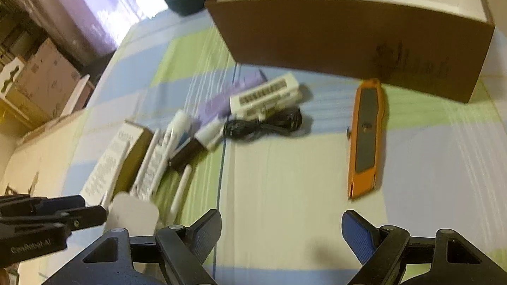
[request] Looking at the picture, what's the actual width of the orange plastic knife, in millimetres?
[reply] 37
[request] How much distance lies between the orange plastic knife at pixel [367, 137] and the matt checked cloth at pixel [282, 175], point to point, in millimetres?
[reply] 96
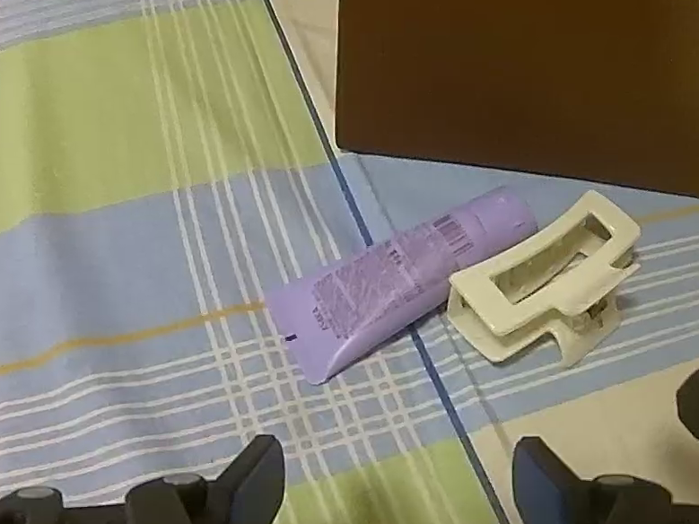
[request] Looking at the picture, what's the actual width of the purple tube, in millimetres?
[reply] 35
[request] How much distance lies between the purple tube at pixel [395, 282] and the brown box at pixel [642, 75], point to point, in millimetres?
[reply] 135
